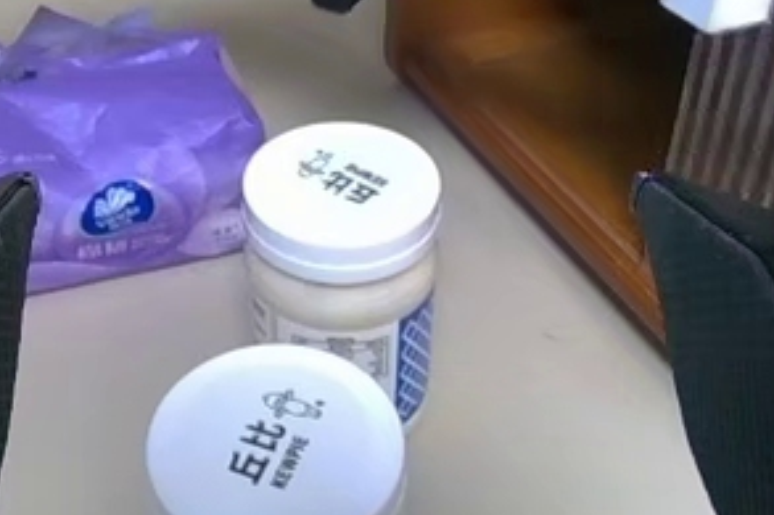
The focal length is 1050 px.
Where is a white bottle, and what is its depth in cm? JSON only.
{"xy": [273, 442], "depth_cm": 19.5}
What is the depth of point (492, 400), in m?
0.310
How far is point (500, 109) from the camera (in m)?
0.395
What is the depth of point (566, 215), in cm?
34.6
